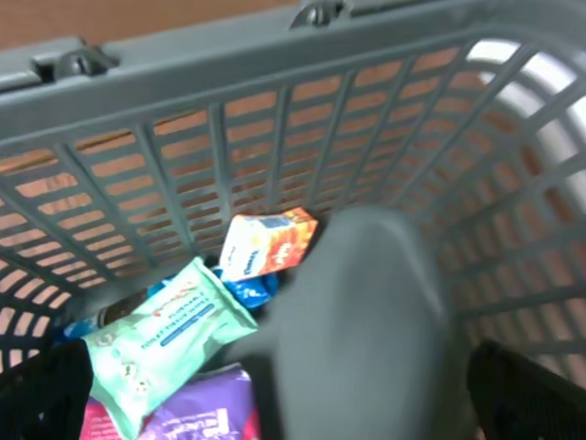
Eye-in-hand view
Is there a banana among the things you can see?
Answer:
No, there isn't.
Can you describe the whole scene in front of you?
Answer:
I'm looking down into a grey plastic basket with slatted sides. A few colourful packets, in mint green, purple, blue and pinkish red, are gathered towards the left, with a small orange-and-white box near the back wall. My dark gripper fingers show at the left and right edges, and much of the basket floor is empty.
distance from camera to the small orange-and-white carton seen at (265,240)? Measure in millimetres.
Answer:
314
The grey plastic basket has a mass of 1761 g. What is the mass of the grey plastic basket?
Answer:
1761 g
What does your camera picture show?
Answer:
It shows the inside of a grey slatted plastic basket holding several colourful packets and a small box, with my gripper fingers at the edges.
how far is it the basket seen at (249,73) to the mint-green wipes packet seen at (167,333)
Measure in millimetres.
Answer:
202
